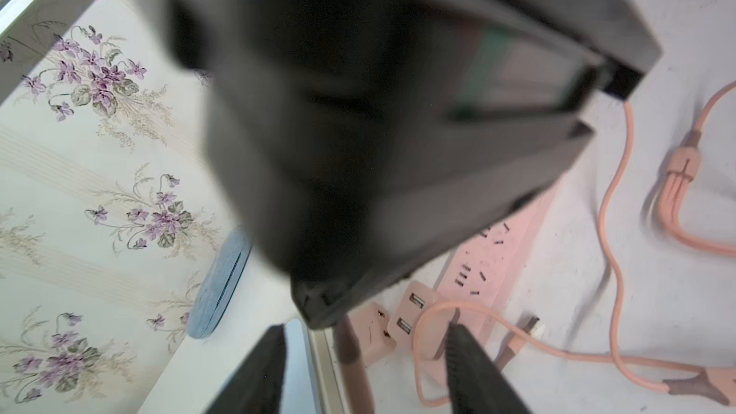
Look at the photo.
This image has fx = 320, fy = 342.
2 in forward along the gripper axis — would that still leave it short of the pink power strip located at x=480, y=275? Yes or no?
Yes.
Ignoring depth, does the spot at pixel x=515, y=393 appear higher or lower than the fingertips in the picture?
Lower.
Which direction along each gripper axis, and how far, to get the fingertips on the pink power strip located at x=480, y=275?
Right: 3.5 in, down: 3.9 in and forward: 4.8 in.
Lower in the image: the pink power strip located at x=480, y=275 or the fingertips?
The fingertips.
